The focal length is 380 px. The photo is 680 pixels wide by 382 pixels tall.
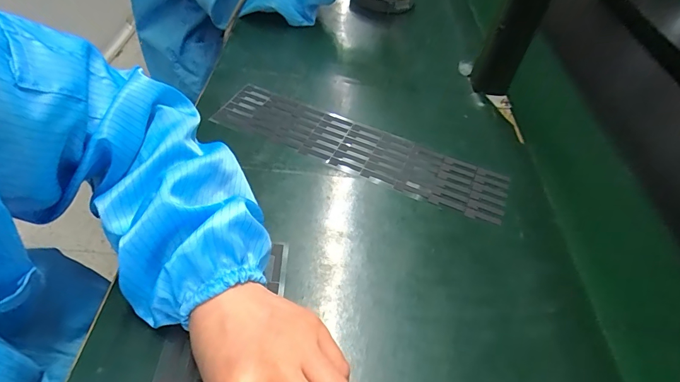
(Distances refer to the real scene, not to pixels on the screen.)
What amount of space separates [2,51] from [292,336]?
22.8 centimetres

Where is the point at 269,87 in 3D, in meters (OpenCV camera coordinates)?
(-0.090, -0.132, 0.477)

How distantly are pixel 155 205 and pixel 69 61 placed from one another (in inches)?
4.45

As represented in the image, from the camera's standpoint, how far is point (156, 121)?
31.7 centimetres

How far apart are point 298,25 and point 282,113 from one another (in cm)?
23.4

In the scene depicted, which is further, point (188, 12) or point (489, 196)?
point (188, 12)

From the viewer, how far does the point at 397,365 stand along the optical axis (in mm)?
275

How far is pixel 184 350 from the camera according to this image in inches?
10.67

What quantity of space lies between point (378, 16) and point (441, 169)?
1.225ft

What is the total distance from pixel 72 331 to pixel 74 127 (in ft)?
0.670

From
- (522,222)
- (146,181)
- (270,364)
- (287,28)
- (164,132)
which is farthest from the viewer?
(287,28)

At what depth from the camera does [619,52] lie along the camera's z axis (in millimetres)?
709

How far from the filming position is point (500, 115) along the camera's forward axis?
474mm

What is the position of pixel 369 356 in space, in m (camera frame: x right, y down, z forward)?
(0.022, 0.123, 0.280)

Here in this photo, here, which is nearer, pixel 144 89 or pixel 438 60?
pixel 144 89

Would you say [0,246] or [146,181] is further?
[146,181]

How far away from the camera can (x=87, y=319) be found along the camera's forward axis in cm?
35.7

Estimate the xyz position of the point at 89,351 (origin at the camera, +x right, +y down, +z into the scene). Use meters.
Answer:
(-0.176, 0.113, 0.263)

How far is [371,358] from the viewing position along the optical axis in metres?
0.279

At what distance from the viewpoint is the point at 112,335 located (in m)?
0.271

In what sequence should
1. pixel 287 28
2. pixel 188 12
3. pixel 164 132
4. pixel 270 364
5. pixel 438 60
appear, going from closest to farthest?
pixel 270 364 → pixel 164 132 → pixel 438 60 → pixel 287 28 → pixel 188 12

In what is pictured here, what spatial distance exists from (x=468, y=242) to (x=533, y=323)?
84 mm

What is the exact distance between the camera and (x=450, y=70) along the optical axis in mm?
517
